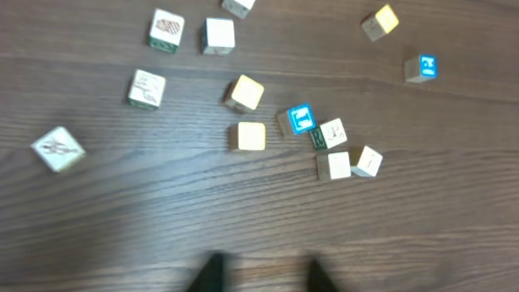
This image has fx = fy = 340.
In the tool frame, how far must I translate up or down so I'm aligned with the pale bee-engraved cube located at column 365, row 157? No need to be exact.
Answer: down by 126 millimetres
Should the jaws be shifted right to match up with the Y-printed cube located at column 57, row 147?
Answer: no
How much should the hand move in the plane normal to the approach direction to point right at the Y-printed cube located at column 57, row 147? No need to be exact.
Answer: left by 175 millimetres, down by 60 millimetres
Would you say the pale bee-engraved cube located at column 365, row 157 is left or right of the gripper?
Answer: right
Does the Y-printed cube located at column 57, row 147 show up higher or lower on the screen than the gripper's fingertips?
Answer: higher
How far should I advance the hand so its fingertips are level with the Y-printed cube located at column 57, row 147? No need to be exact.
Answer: approx. 198 millimetres
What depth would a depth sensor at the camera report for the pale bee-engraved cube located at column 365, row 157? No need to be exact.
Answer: approx. 424 millimetres
